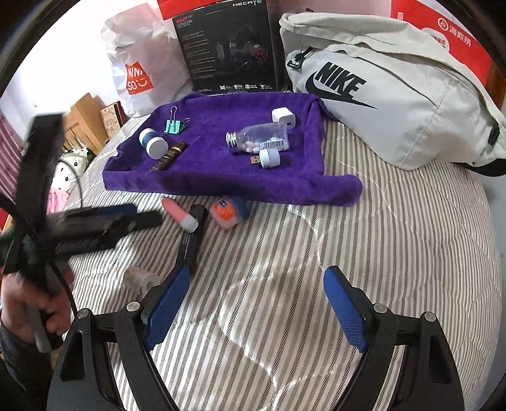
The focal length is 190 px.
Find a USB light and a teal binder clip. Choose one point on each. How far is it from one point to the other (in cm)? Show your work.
USB light: pixel (268, 158), depth ~ 22.4 cm
Teal binder clip: pixel (173, 126), depth ~ 31.5 cm
Difference across the image ~ 20.0 cm
Depth difference = 31.5 - 22.4 = 9.1 cm
Distance = sqrt(difference across the image**2 + depth difference**2) = sqrt(20.0**2 + 9.1**2) = 22.0 cm
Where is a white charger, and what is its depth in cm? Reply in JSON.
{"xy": [283, 117], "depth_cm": 25.7}
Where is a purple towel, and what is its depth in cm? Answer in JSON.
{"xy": [221, 180], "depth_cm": 19.9}
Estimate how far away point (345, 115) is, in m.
0.243
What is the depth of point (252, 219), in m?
0.209
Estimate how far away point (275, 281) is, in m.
0.171
